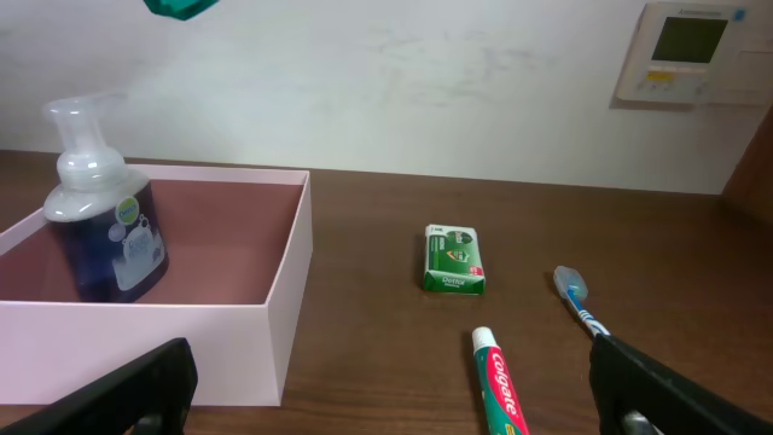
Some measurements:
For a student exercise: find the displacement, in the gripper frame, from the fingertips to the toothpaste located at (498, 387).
3.1 in right / 5.7 in down / 4.8 in forward
